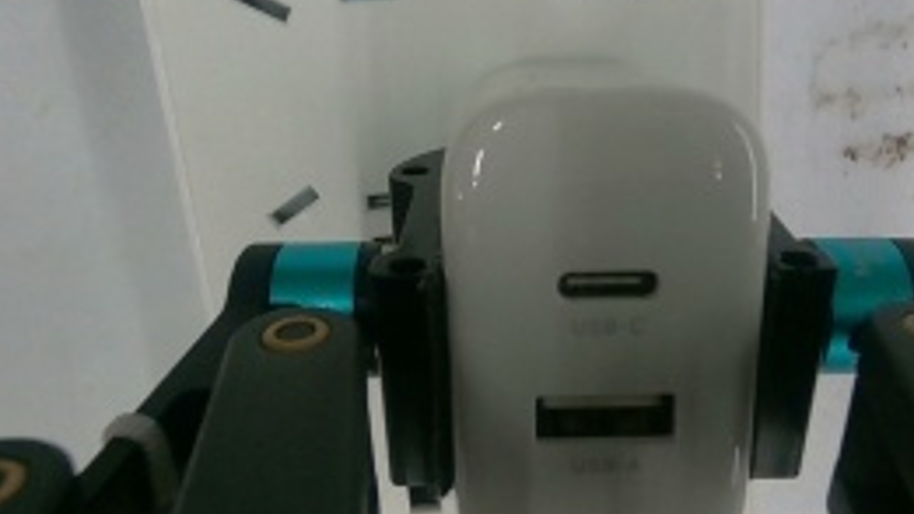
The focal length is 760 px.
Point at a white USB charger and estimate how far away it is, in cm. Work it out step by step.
Pixel: (604, 337)
Opposite edges: (453, 333), (758, 333)
Size in the image = 758 − 453 = 305 px
Actual size ≈ 3.1 cm
Depth = focal length × actual size / size in the image = 760 × 3.1 / 305 = 7.7 cm
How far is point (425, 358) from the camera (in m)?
0.08
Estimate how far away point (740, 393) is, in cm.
7.9
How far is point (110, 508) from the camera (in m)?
0.06
